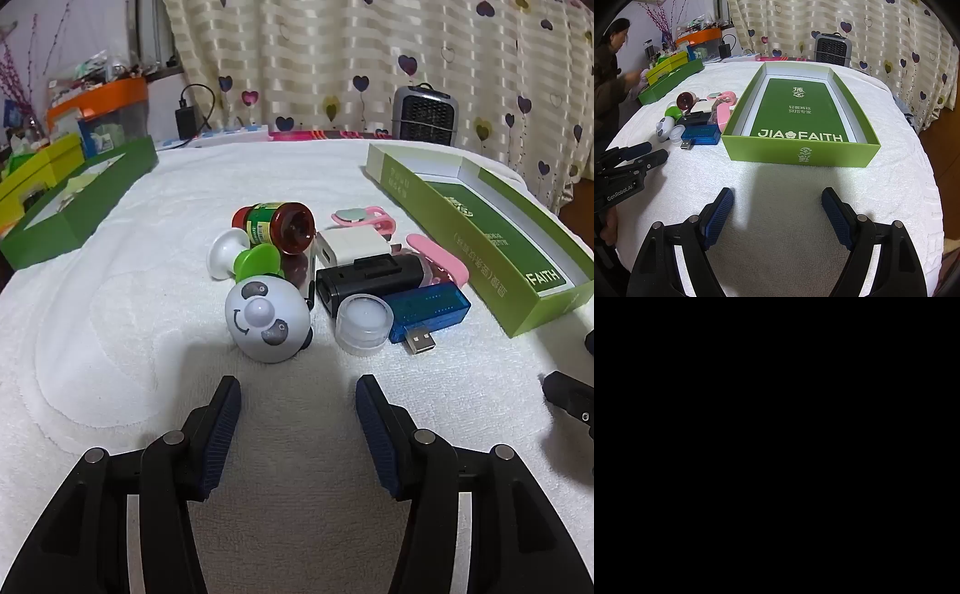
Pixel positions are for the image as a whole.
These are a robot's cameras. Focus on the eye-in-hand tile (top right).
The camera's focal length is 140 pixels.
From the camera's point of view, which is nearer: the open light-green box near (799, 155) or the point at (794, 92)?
Going with the open light-green box near (799, 155).
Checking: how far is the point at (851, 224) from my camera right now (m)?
It's about 0.065 m away.
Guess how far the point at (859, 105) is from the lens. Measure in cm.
Roughly 14.4 cm from the viewpoint.
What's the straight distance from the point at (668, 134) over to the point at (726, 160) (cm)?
Roughly 10.2 cm in a straight line.
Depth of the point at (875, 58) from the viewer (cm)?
Roughly 46.1 cm from the viewpoint.
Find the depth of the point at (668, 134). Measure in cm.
About 15.2 cm.
